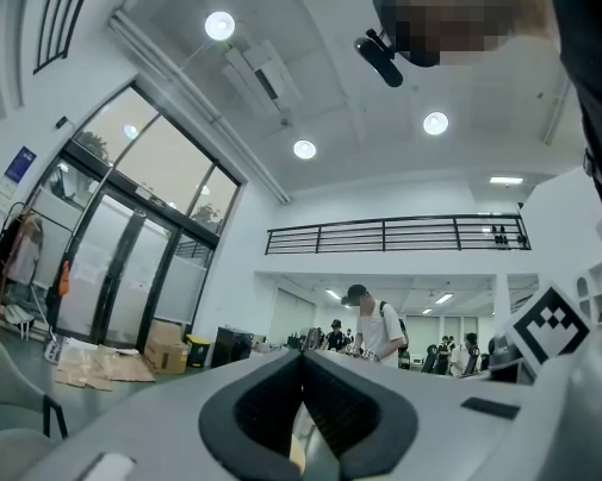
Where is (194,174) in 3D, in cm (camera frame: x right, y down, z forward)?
(-221.4, -144.5, 341.9)

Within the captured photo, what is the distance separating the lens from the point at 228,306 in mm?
3467

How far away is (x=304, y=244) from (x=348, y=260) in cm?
117.7

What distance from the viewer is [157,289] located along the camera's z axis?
98.55 inches

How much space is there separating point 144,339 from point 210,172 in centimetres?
360.2

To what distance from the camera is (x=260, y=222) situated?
4625 mm

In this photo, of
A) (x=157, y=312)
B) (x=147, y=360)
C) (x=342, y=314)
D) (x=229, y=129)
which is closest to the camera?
(x=147, y=360)

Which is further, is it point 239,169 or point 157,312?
point 239,169

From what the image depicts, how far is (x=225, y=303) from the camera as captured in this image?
3434mm

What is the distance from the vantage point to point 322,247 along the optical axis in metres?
3.94

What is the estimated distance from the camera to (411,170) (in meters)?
3.66

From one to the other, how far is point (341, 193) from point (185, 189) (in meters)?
3.56

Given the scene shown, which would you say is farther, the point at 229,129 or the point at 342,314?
the point at 342,314

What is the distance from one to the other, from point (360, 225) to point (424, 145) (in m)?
2.69

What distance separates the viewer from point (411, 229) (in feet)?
10.56

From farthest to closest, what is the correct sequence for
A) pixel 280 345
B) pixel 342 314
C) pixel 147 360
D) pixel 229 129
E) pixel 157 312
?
1. pixel 342 314
2. pixel 280 345
3. pixel 229 129
4. pixel 157 312
5. pixel 147 360

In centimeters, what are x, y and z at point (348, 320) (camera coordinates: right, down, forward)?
(184.1, 304.2, 631.1)

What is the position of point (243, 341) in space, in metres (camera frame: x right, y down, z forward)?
(-1.060, 1.843, 2.906)

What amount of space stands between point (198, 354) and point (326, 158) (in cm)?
546.0

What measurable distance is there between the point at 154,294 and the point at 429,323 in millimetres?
8131

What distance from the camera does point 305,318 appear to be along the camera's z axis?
6437mm

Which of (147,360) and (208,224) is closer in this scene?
(147,360)

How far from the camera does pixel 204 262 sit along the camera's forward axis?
3498 mm
